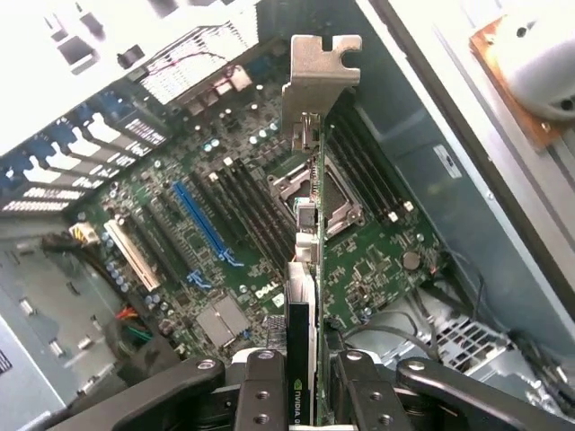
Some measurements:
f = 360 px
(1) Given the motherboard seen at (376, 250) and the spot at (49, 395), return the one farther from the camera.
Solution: the motherboard seen at (376, 250)
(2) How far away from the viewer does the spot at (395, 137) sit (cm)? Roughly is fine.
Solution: ~34 cm
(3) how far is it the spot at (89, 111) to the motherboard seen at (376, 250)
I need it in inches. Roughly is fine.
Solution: ~12 in
